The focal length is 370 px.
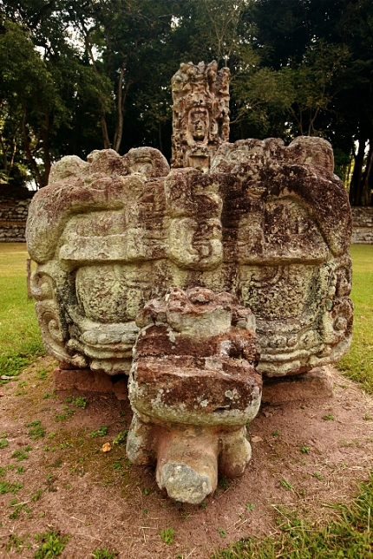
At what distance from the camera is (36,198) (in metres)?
2.35

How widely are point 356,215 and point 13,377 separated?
1748 centimetres

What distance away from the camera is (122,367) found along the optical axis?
7.49 feet

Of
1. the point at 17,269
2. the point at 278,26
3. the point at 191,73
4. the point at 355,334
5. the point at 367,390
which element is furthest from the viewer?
the point at 278,26

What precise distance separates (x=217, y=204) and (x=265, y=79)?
15453 mm

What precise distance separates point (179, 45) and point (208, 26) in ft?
8.71

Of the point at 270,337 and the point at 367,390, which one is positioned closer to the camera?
the point at 270,337

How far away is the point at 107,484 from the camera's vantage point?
1.86 meters

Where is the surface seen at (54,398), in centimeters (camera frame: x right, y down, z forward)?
(-98, 88, 271)

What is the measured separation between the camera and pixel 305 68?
16422 millimetres

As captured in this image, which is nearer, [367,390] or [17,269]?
[367,390]

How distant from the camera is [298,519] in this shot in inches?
63.5

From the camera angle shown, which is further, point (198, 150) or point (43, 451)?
point (198, 150)

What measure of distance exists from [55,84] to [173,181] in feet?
46.4

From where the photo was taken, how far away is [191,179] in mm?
2123

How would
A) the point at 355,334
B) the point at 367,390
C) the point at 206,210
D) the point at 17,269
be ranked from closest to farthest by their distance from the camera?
the point at 206,210 < the point at 367,390 < the point at 355,334 < the point at 17,269

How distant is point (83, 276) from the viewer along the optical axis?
7.43 ft

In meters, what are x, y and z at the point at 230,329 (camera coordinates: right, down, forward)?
(0.22, 0.25, 1.84)

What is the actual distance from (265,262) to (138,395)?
1056 mm

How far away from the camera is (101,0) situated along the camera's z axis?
49.4ft

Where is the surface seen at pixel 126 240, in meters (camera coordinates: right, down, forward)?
(-0.36, -0.23, 2.17)

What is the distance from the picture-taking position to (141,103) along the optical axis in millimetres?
18281

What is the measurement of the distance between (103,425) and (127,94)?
62.9ft
